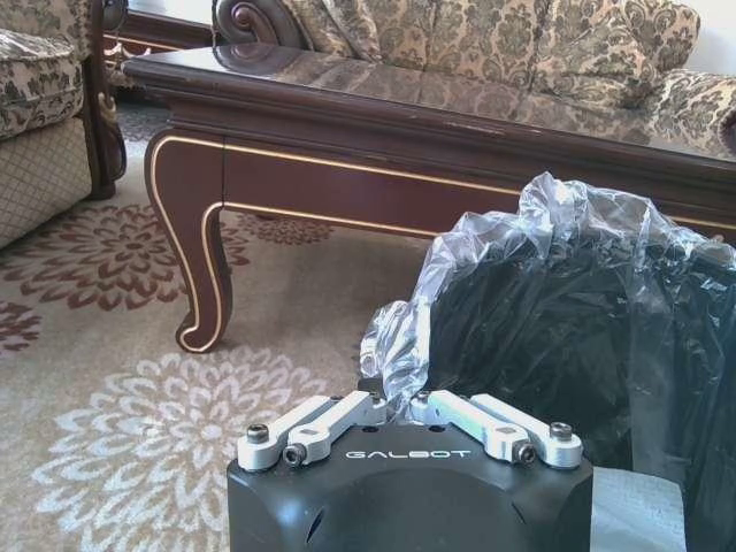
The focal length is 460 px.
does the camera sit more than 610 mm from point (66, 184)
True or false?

true

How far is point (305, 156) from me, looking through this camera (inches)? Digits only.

27.2

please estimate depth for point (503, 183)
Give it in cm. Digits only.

71.5

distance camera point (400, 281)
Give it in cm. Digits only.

126.4

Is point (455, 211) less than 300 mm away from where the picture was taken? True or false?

false

